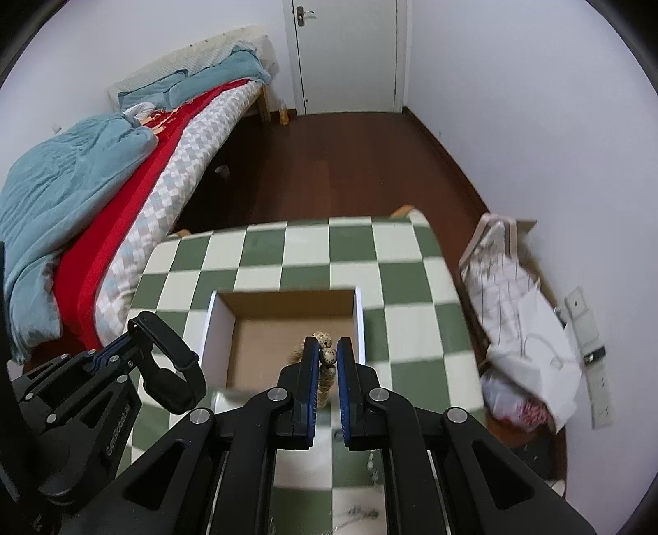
How far back from the lens is point [348, 229]?
[a] 879 millimetres [b] 440 millimetres
[b]
how far away is point [371, 492] from the camera in this shot
[a] 500 millimetres [b] 216 millimetres [c] 329 millimetres
[b]
What margin of depth does point [409, 252] have over point [367, 484]?
[a] 184 millimetres [b] 266 millimetres [c] 127 millimetres
[a]
Tell me the distance from the camera to point [205, 173].
[a] 3059 millimetres [b] 6503 millimetres [c] 1439 millimetres
[c]
distance from camera to point [174, 153]?
[a] 465 millimetres [b] 671 millimetres
[b]
Need depth of point [224, 171] from the camera.
[a] 2674 millimetres [b] 1377 millimetres [c] 5195 millimetres
[b]
